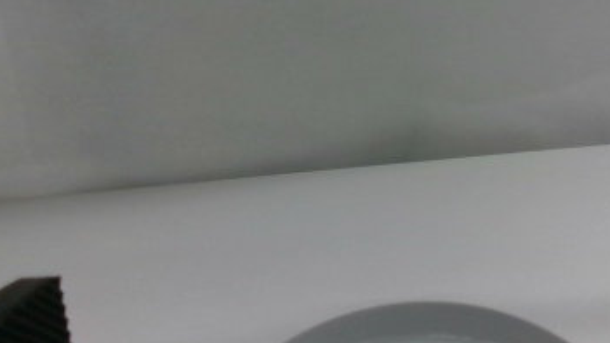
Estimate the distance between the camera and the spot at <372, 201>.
about 55.9 centimetres
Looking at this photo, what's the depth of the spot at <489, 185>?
about 55.4 centimetres
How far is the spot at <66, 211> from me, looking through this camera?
about 61.2 centimetres
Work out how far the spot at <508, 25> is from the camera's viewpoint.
about 57.4 centimetres
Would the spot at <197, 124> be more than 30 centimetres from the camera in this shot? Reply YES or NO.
YES
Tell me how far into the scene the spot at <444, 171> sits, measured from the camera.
about 58.3 centimetres
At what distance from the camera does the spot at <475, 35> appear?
about 57.9 centimetres
